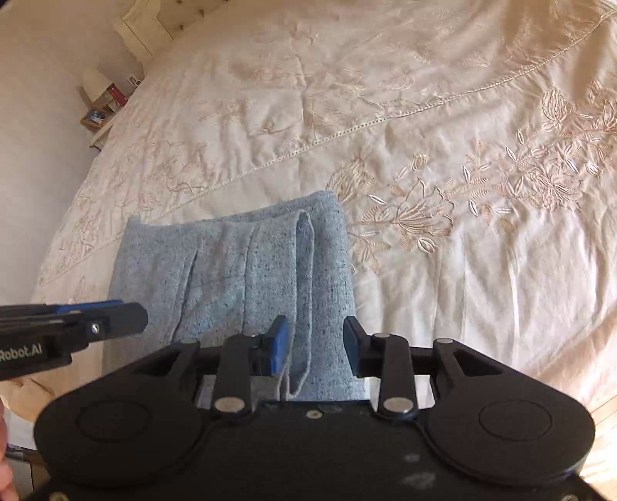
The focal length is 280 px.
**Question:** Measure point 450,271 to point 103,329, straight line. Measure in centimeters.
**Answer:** 23.7

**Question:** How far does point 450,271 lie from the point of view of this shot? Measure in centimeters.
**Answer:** 20.8

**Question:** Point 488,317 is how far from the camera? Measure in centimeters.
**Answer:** 18.0

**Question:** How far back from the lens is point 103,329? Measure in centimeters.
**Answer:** 11.7

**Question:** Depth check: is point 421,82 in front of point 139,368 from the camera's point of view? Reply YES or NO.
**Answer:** NO

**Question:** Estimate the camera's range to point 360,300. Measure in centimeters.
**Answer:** 22.9

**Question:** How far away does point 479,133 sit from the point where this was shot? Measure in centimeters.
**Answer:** 24.6

